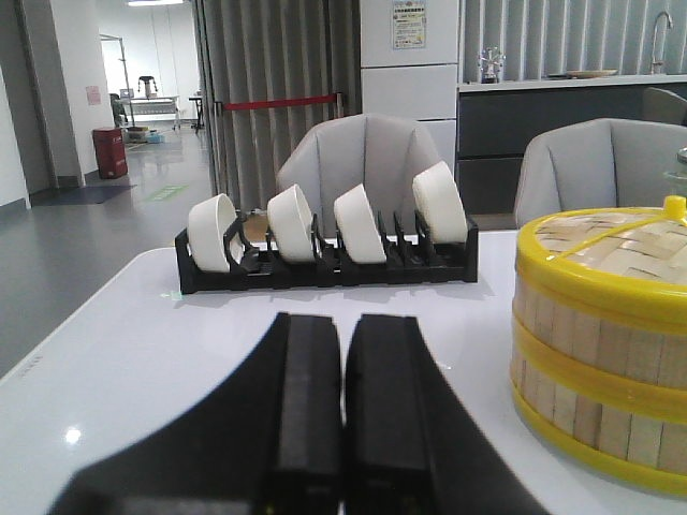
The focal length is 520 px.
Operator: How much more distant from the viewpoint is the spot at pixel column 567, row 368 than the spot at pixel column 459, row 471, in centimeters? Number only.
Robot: 30.3
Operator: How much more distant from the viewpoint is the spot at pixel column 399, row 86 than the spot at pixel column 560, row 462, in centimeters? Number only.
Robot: 283.2
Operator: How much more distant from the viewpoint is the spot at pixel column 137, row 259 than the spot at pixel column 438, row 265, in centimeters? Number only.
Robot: 15.7
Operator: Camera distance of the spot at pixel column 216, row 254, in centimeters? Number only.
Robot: 70.4
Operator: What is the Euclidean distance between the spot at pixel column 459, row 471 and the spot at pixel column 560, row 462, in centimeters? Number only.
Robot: 36.7
